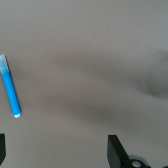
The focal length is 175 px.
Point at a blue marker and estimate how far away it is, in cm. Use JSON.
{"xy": [9, 86], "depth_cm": 34.5}
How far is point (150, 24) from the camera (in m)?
0.313
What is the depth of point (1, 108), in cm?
37.0
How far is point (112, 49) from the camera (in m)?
0.328
